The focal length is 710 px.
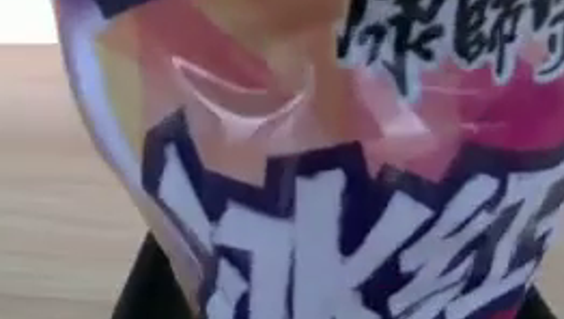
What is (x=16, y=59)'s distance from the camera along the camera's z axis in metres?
0.374

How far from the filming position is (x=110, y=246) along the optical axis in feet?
0.793

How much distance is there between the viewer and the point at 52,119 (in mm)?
315

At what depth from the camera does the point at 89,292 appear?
0.732ft

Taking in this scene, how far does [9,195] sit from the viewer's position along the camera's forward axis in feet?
0.887
